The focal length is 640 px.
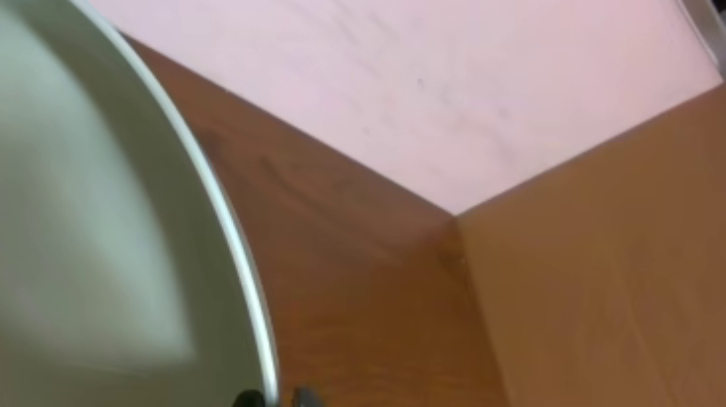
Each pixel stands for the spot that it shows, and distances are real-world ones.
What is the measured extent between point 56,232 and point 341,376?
47.9 cm

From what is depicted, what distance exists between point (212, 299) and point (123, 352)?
24mm

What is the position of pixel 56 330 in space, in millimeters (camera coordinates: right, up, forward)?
(-62, -26, 122)

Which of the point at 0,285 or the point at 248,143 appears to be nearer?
the point at 0,285

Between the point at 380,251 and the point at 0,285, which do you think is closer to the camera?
the point at 0,285

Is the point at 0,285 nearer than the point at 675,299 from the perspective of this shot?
Yes

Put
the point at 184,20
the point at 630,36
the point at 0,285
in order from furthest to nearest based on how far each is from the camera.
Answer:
the point at 630,36, the point at 184,20, the point at 0,285

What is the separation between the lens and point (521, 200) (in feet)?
3.034

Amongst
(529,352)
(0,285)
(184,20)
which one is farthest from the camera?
(529,352)

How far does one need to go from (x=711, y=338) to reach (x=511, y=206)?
0.945ft

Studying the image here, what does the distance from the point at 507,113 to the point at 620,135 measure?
192mm

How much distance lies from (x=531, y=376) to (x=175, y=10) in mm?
600

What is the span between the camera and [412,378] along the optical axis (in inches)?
26.06

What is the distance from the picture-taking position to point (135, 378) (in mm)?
120

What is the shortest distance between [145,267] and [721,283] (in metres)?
0.769

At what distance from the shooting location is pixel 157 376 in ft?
0.389

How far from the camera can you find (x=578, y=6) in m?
0.651

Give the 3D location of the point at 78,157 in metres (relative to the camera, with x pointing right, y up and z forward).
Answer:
(-0.053, 0.009, 0.114)

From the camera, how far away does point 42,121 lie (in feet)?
0.374

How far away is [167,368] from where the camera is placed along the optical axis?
11.7cm

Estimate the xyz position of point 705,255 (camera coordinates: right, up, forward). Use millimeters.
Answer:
(376, -59, 772)

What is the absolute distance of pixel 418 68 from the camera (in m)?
0.664

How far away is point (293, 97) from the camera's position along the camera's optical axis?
654mm
